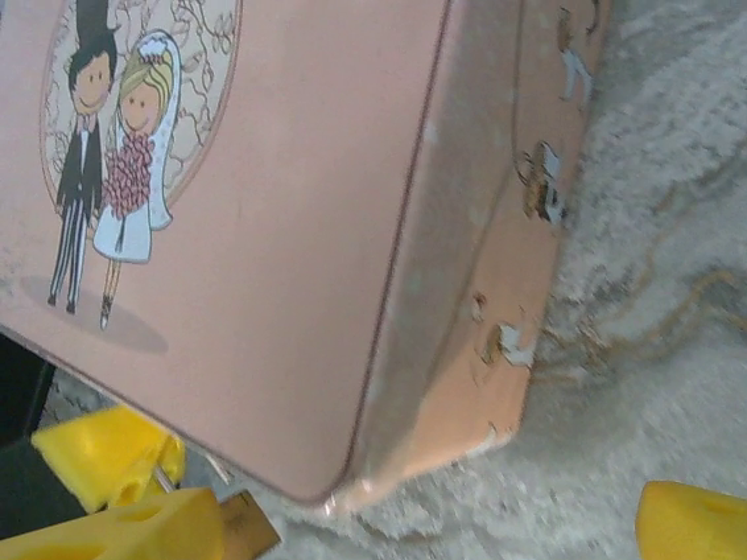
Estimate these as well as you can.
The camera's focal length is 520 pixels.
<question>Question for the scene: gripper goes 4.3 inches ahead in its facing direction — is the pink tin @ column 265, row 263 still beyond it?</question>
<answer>No</answer>
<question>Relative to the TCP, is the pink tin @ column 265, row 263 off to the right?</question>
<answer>No</answer>
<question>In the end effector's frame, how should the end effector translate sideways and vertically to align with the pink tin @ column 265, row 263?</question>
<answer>Left by 1.5 inches; up by 1.2 inches</answer>
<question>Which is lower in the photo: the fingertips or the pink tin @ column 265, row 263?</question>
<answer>The fingertips</answer>
